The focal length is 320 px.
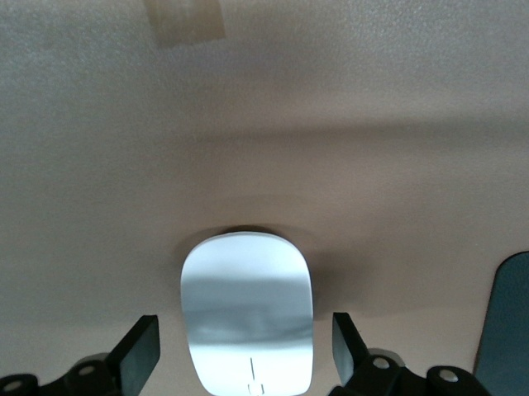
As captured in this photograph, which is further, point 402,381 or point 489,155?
point 489,155

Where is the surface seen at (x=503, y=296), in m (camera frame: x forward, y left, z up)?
(0.160, -0.119, -0.048)

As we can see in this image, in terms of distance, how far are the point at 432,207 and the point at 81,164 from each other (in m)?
0.15

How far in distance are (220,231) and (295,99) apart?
65 mm

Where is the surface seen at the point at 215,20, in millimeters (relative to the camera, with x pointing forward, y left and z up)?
(105, 17, 60)

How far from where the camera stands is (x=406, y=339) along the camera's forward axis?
0.17m

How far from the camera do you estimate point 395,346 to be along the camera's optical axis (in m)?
0.18

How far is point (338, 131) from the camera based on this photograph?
122 mm

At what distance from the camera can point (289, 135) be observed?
0.12 m

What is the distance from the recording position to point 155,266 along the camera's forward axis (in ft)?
0.50

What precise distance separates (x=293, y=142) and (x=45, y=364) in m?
0.19

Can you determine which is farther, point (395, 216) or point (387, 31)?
point (395, 216)

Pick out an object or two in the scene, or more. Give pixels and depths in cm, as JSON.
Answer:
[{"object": "mouse", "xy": [247, 304], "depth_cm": 14.7}]

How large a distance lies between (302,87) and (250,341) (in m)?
0.12

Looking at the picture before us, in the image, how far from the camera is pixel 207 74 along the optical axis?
4.43 inches

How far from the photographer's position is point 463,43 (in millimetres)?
108

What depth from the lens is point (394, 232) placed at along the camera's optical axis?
14.3 cm

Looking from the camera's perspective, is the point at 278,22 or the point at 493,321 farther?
the point at 493,321
